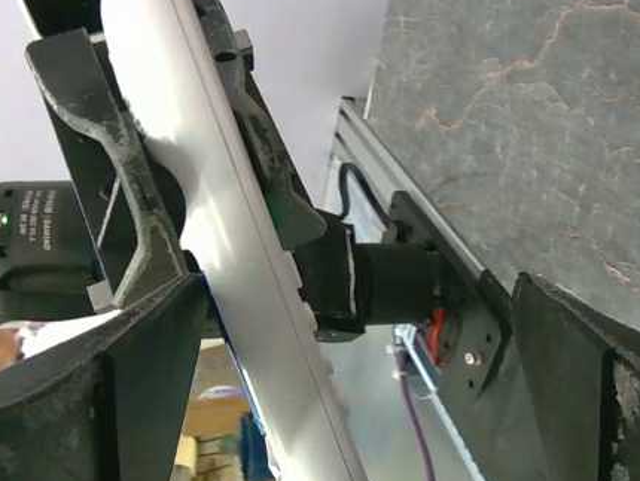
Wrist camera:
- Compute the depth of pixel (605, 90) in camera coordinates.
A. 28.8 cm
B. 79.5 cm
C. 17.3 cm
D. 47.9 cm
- A.
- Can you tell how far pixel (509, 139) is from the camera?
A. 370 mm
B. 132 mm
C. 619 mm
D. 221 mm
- A.
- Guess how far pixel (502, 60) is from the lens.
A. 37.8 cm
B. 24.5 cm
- A.
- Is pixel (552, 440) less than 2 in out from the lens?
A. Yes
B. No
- B.
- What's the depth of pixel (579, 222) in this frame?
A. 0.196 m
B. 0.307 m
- B.
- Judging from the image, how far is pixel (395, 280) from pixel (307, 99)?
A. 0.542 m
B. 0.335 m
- B.
